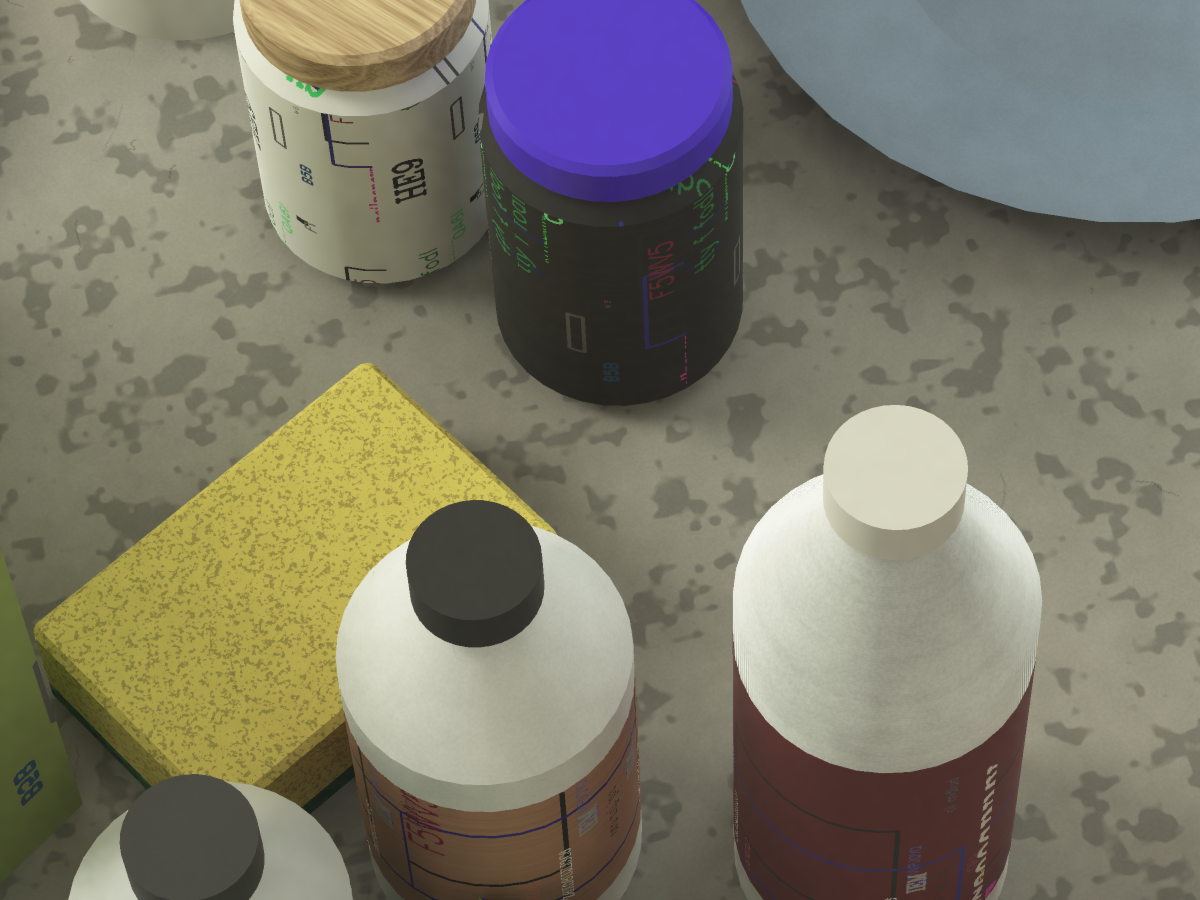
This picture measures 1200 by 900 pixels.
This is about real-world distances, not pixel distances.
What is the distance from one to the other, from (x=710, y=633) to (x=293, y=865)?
179 millimetres

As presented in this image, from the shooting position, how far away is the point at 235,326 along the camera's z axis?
111.6 cm

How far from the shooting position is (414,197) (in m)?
1.08

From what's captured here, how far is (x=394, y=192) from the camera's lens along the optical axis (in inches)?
42.41

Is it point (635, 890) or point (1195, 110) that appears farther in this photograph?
point (1195, 110)

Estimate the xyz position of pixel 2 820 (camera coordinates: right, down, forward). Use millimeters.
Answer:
(-145, 90, 1015)

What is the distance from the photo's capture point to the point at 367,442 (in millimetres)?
1057

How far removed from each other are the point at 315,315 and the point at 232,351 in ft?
0.08

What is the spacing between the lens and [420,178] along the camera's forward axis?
107.6 cm

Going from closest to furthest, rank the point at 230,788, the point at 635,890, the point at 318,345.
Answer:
the point at 230,788
the point at 635,890
the point at 318,345

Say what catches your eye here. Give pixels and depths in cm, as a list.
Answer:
- sponge (258, 597): 103.6 cm
- bottle (492, 714): 93.0 cm

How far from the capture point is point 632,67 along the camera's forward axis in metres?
1.02

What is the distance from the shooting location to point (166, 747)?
3.333ft

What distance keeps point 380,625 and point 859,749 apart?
0.11m

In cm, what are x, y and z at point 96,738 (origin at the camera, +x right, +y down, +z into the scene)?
(-12.7, 7.3, 105.4)

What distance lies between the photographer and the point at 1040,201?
1.11 meters

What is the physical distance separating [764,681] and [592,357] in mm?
182

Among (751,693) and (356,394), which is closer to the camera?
(751,693)
